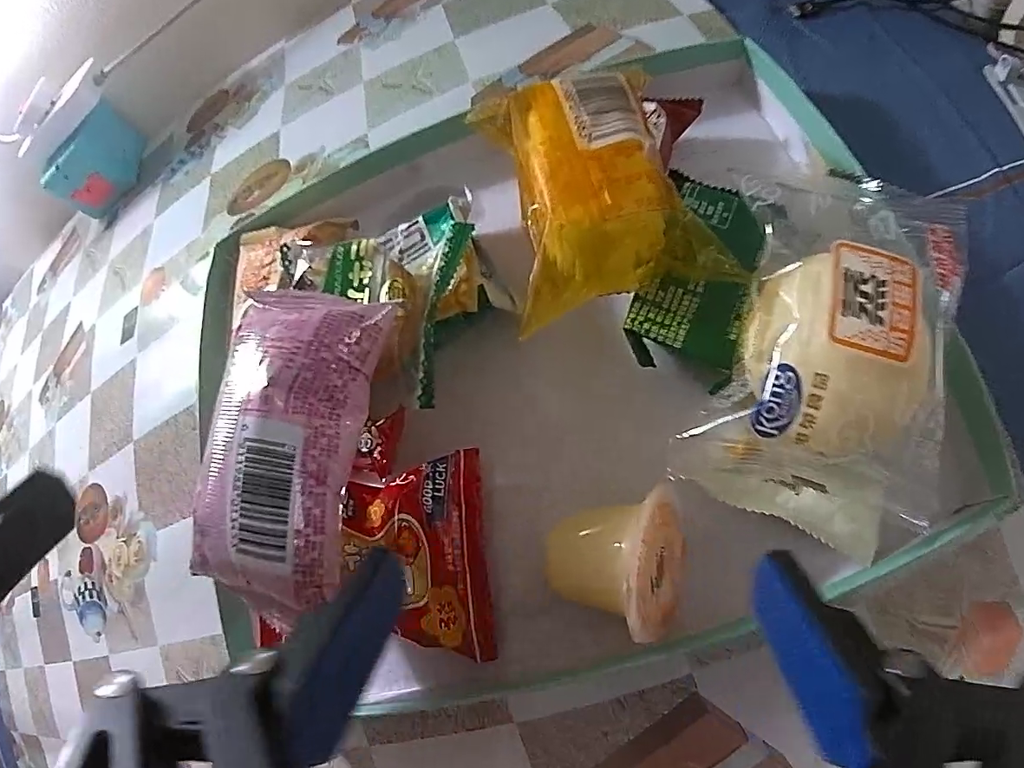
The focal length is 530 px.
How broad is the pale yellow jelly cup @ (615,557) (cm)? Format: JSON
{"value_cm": 4.1}
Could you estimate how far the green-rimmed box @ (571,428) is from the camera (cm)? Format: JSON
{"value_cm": 19.4}
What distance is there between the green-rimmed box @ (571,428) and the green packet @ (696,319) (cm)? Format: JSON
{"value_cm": 6.0}
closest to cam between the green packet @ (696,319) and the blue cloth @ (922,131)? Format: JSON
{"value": "green packet"}
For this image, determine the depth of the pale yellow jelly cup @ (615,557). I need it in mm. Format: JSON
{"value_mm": 148}
